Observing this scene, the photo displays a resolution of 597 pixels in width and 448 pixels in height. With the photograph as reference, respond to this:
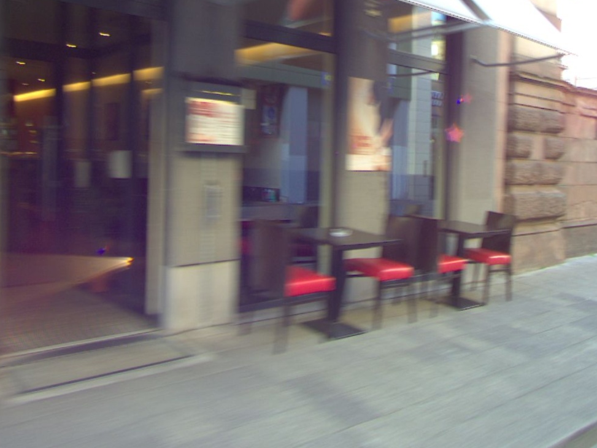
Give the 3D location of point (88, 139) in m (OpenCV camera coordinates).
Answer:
(-2.16, -0.84, 6.14)

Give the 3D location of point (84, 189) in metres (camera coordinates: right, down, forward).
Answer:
(-2.09, -0.33, 5.88)

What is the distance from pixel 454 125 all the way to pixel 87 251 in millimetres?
4137

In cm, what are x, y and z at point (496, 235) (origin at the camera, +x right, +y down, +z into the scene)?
(210, 11, 658)

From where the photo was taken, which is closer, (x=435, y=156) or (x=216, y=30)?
(x=216, y=30)

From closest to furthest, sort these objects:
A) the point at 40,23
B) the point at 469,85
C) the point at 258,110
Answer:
the point at 469,85, the point at 40,23, the point at 258,110

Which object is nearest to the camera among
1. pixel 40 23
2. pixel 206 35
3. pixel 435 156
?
pixel 206 35

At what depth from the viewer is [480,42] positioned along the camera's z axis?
6.80 m

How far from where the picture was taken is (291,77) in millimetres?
9335

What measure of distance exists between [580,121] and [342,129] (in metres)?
5.17

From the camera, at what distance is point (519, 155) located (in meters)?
7.82

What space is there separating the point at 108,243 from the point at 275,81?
4447mm

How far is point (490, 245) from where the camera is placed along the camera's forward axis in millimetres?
6479

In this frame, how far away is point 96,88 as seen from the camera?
241 inches

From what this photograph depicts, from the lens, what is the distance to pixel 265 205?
555 cm

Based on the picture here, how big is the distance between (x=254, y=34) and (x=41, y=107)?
49.4 ft

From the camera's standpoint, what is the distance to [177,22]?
4.30 meters

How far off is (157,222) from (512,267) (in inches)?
194

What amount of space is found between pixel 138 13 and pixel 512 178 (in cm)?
533

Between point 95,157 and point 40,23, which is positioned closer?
point 95,157

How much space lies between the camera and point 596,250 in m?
9.36

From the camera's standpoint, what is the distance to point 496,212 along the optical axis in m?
6.63

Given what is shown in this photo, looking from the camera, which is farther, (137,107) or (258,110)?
(258,110)
